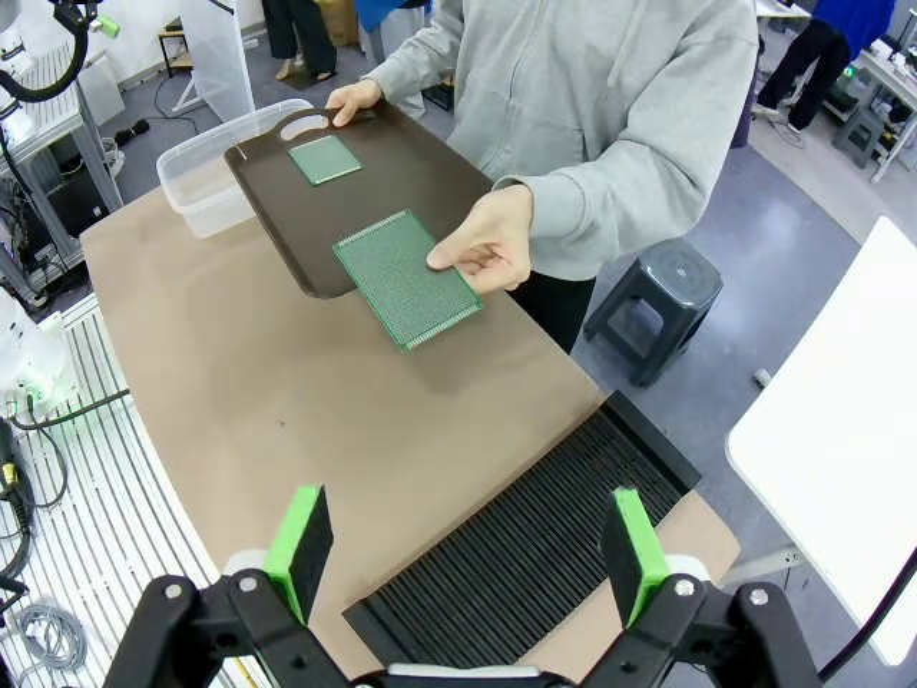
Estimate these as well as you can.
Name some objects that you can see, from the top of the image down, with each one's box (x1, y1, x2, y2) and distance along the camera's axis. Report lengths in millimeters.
clear plastic container: [156, 99, 311, 238]; 884 mm
dark gray plastic stool: [832, 105, 884, 169]; 2606 mm
white table: [726, 218, 917, 665]; 734 mm
dark gray plastic stool: [583, 239, 722, 387]; 1501 mm
white table: [0, 295, 268, 688]; 704 mm
black ridged rack: [345, 393, 701, 668]; 592 mm

